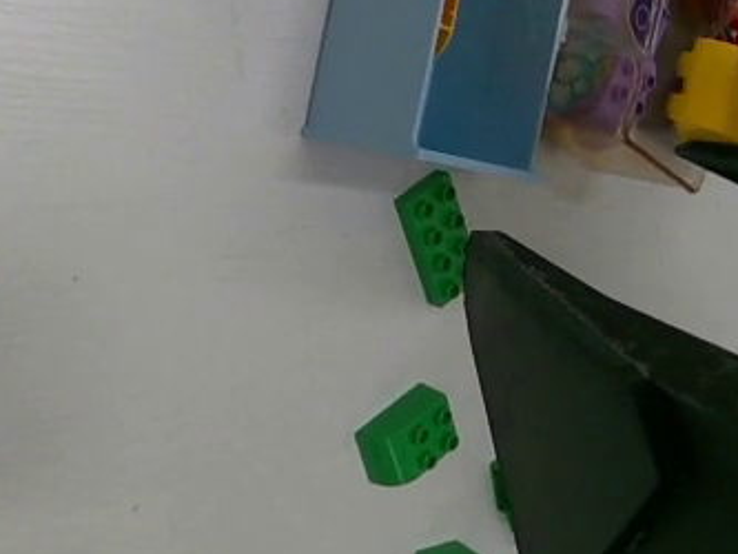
Moving the green brick at (411, 435) toward the yellow lego at (721, 103): is that a move to the left or to the right in this view?
right
I need the image direction: is the yellow lego at (721, 103) up or down from the green brick at (411, 435) in this shot?
up
For grasp planning: is the width of the green brick at (411, 435) more than 0.024 m?
yep
